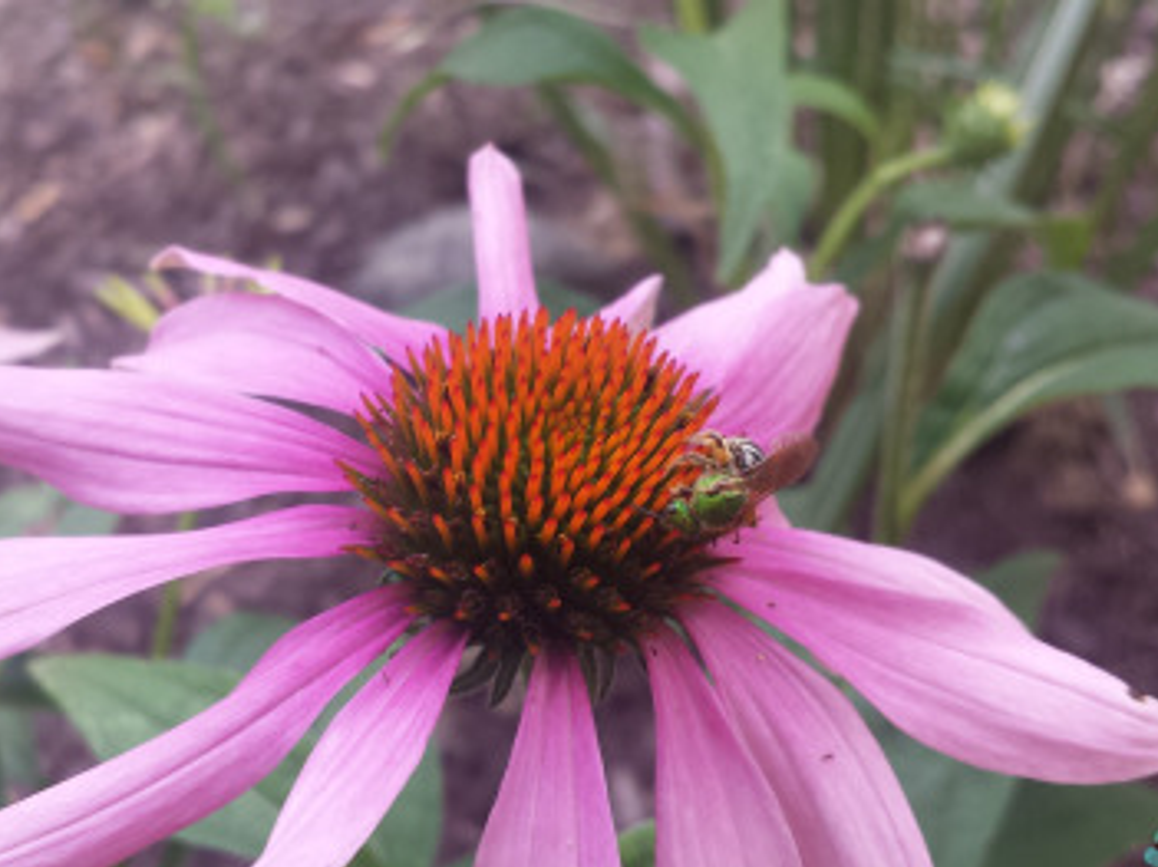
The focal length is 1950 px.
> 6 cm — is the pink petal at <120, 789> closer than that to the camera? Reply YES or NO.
NO
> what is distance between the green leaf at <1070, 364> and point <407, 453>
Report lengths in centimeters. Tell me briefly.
Somewhere around 10.3 cm.
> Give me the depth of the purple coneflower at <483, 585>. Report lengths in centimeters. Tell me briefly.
15.4 cm, roughly.
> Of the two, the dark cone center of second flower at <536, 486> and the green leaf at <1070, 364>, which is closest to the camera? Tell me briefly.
The dark cone center of second flower is nearer.
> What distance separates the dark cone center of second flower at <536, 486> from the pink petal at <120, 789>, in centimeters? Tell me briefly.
Straight line: 4.1 cm.
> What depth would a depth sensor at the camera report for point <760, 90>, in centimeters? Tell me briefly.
Point <760, 90> sits about 21.0 cm away.
